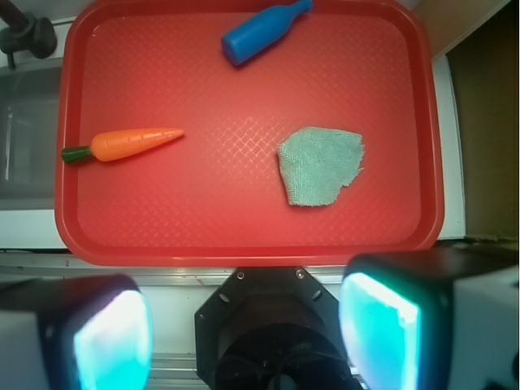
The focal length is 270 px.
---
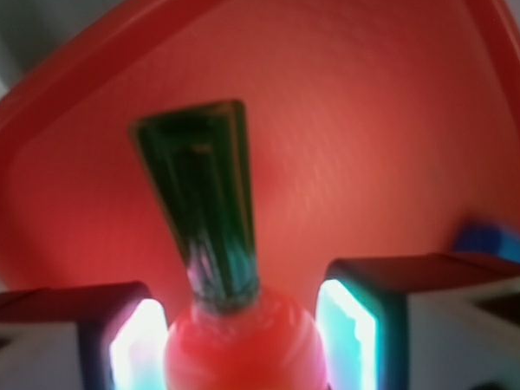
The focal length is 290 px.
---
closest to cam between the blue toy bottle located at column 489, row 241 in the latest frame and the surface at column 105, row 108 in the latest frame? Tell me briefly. The nearer one is the surface at column 105, row 108 in the latest frame.
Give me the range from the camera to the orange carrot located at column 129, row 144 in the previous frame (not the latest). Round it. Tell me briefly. Maybe 11 in.
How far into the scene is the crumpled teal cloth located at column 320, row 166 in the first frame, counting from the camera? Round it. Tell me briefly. Maybe 11 in.
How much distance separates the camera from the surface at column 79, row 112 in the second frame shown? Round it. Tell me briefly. 5 in from the camera.
